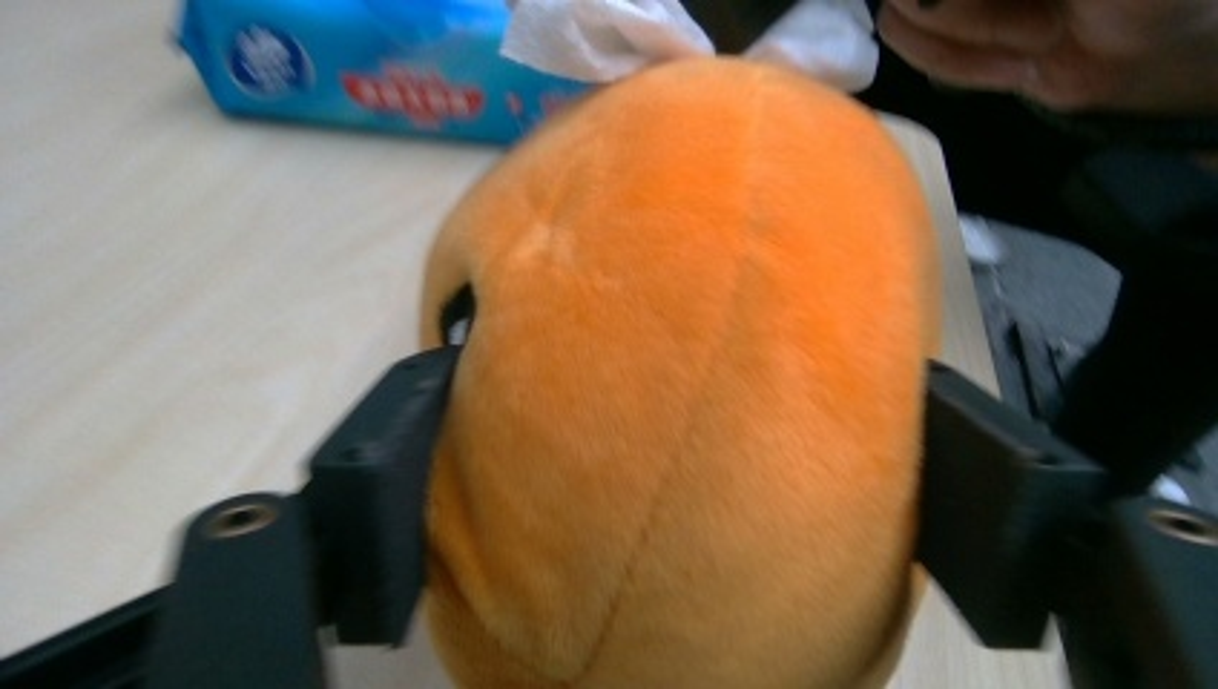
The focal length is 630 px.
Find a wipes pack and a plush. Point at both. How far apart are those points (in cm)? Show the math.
Wipes pack: pixel (386, 64), depth: about 26.7 cm
Plush: pixel (682, 256), depth: about 7.5 cm
Difference across the image: about 15.2 cm
Depth difference = 26.7 - 7.5 = 19.2 cm
Straight-line distance = sqrt(difference across the image^2 + depth difference^2) = sqrt(15.2^2 + 19.2^2) = 24.5 cm
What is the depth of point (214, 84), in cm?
27.3
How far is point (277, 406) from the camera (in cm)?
18.5
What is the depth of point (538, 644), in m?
0.07
